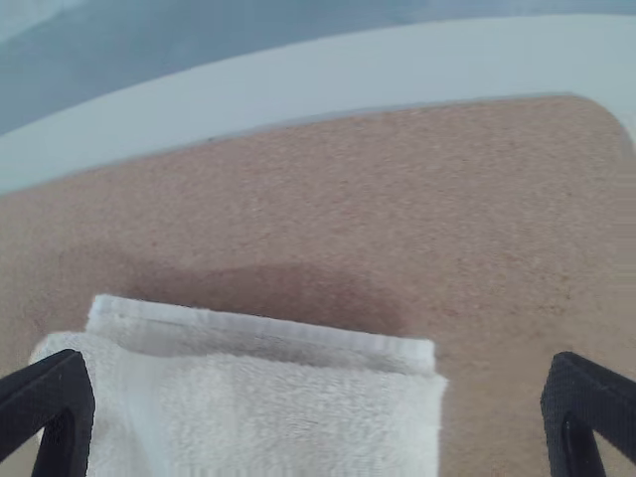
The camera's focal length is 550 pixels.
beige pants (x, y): not visible
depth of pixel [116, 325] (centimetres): 29.3
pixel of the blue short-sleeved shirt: not in this picture
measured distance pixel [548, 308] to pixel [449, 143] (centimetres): 10.4
